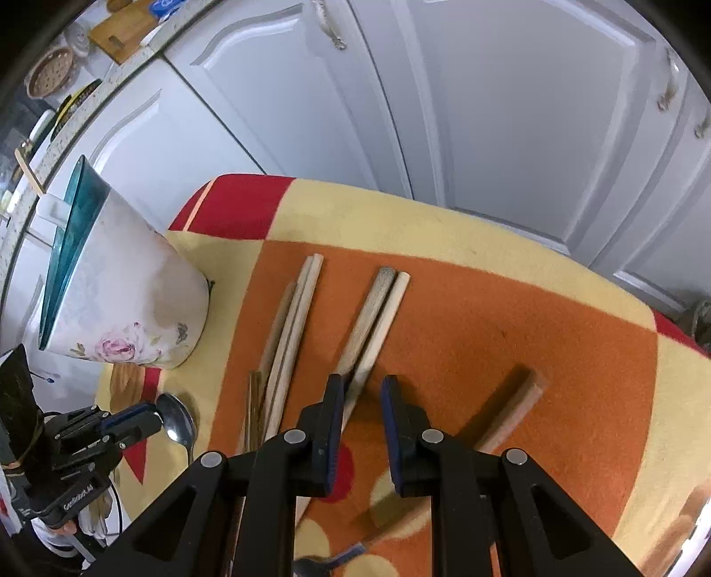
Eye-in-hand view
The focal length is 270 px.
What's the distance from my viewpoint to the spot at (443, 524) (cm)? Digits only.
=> 4.4
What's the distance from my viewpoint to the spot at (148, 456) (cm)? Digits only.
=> 16.7
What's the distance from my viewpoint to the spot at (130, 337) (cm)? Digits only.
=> 12.5
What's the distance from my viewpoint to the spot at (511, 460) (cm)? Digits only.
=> 6.1
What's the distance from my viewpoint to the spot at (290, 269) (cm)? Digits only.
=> 17.0
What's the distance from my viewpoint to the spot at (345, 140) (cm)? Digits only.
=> 47.9
